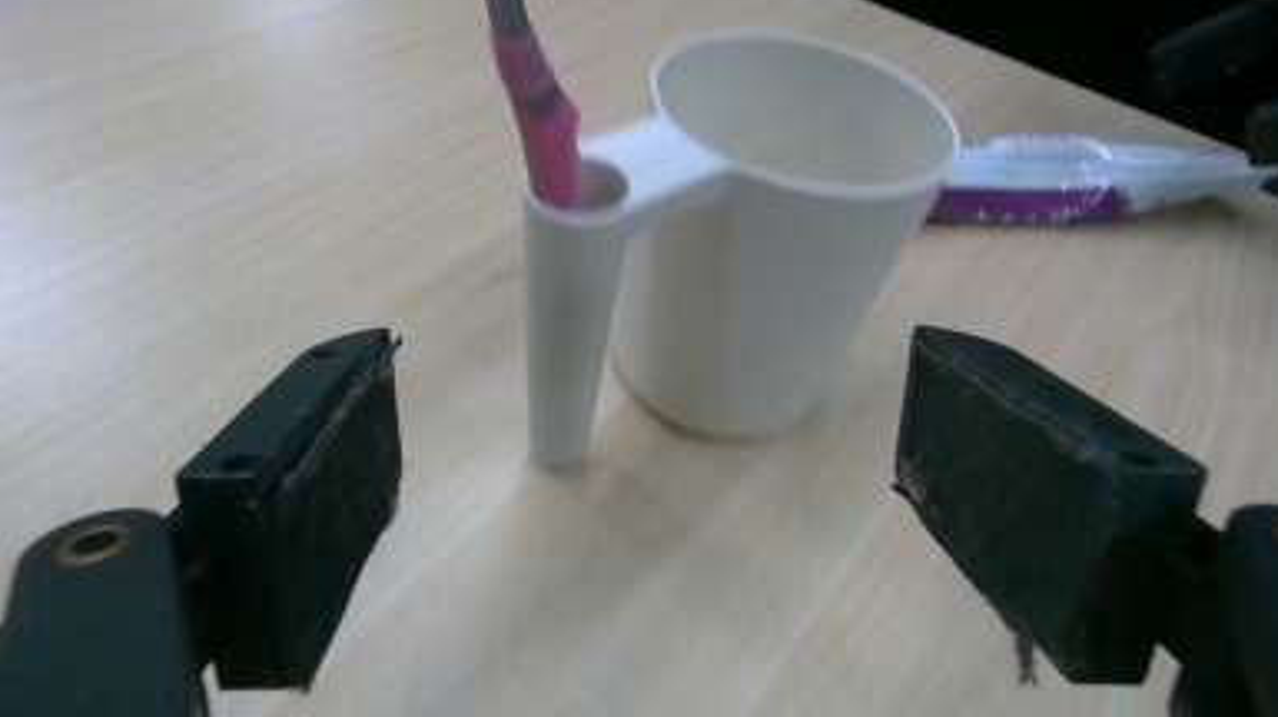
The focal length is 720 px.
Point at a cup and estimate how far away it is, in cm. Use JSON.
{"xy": [758, 194], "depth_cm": 15.4}
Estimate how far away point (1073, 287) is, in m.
0.294
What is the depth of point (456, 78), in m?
0.360
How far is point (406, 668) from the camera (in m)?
0.169
